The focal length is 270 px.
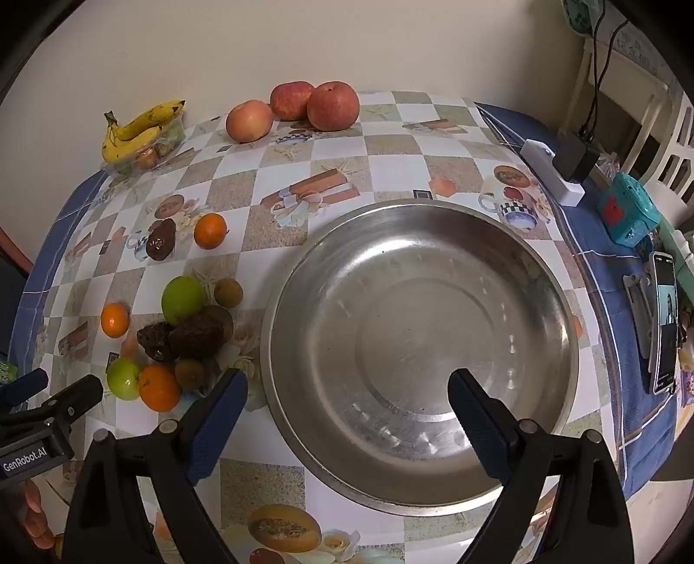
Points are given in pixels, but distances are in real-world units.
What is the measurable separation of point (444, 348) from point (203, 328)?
0.179m

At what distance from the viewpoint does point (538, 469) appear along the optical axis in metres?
0.046

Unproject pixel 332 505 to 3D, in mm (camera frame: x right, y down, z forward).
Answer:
(-9, 141, 141)

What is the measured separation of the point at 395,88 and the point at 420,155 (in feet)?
0.827

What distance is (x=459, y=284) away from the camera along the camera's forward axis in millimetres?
210

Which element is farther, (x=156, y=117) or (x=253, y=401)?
(x=156, y=117)

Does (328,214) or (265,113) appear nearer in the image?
(328,214)

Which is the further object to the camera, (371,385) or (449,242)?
(449,242)

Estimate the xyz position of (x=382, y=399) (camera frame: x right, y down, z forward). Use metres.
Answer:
(0.025, 0.071, 0.176)

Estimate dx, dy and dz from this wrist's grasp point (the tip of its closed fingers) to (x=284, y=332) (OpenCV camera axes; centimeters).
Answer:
(-4.3, -1.3, 4.9)

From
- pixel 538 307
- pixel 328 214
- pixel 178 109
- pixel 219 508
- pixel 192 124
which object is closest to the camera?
pixel 219 508

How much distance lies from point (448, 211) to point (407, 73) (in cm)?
37.3

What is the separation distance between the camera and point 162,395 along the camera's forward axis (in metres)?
0.157

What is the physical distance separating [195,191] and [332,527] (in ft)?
1.265

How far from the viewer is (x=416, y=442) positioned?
6.30 inches

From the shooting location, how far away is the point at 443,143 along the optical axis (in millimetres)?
289

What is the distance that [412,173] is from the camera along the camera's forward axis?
0.872ft

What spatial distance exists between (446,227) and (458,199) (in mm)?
62

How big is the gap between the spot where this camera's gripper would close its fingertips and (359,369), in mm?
59

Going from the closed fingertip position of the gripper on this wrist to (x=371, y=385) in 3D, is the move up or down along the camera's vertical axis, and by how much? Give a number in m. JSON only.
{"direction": "down", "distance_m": 0.025}

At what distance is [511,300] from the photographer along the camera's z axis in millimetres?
197

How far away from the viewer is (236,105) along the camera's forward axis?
1.298 ft

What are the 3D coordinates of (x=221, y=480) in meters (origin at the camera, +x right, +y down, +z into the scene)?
(-0.094, 0.137, 0.150)

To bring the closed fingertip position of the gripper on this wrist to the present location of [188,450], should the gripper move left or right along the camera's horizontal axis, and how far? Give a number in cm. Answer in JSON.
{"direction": "left", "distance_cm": 4.7}

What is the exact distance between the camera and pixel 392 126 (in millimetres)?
333

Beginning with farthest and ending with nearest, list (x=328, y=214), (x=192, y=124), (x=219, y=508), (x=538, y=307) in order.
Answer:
(x=192, y=124) → (x=328, y=214) → (x=538, y=307) → (x=219, y=508)

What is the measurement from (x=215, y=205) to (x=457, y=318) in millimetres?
283
